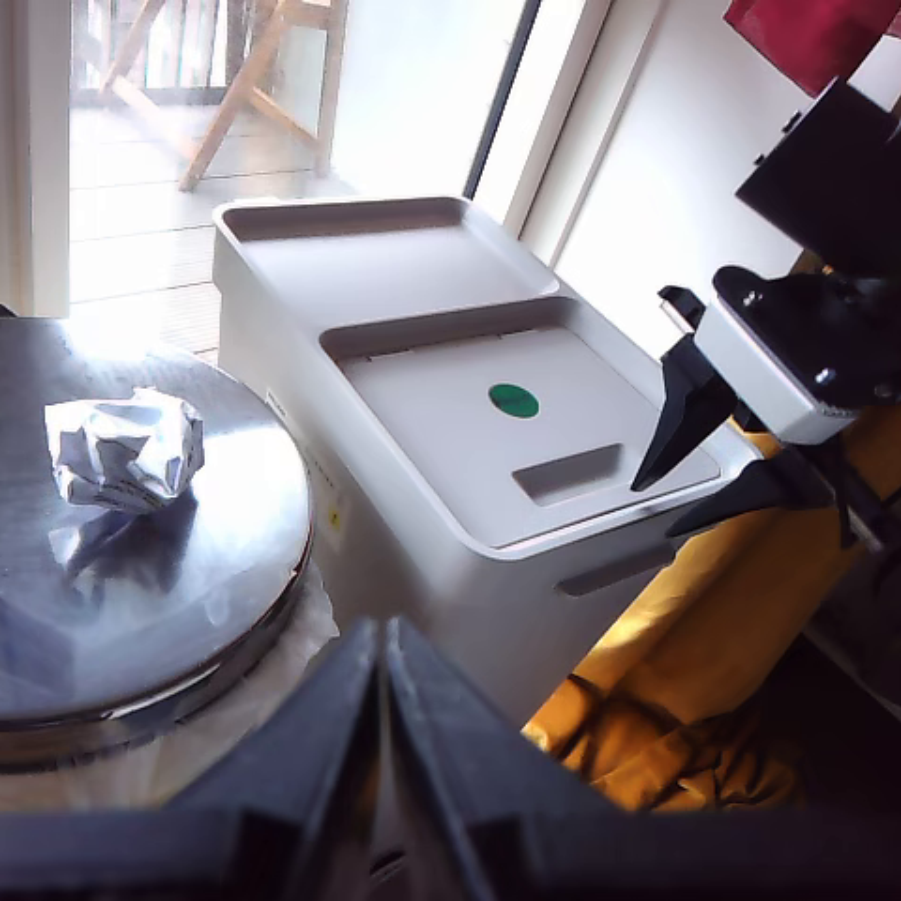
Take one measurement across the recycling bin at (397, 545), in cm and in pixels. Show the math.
Actual size ~ 38.8 cm
Edge pixels: (215, 248), (631, 602)
Apparent size = sqrt((631 - 215)**2 + (602 - 248)**2) = 546 px
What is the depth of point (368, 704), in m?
0.112
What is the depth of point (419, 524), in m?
0.476
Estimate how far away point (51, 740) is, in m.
0.346
